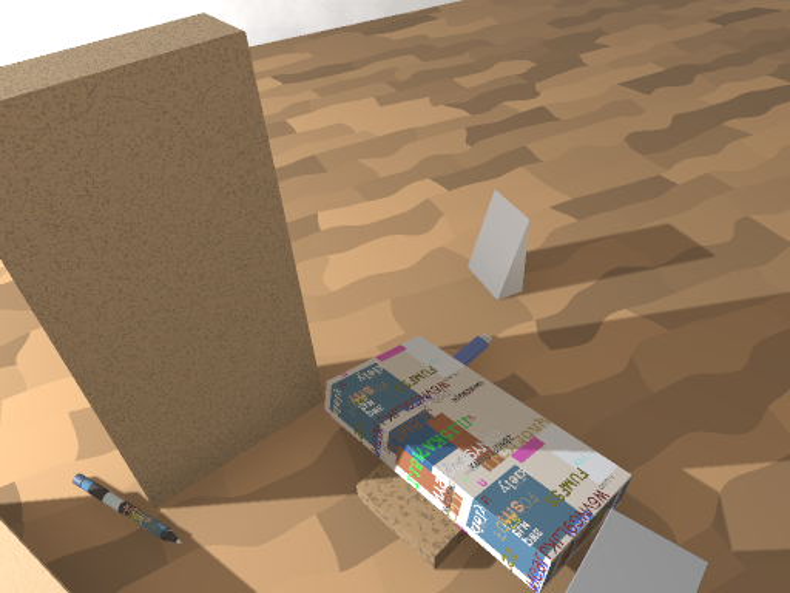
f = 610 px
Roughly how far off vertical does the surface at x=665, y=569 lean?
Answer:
About 90 degrees.
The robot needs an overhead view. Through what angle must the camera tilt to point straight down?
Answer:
About 49 degrees.
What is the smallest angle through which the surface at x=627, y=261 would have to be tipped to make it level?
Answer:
About 0 degrees.
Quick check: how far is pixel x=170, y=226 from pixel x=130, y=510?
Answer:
About 19 centimeters.
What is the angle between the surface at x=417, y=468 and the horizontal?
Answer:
About 75 degrees.
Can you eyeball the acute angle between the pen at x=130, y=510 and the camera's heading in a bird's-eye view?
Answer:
About 57 degrees.
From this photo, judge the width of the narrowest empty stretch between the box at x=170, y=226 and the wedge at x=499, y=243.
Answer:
About 16 centimeters.
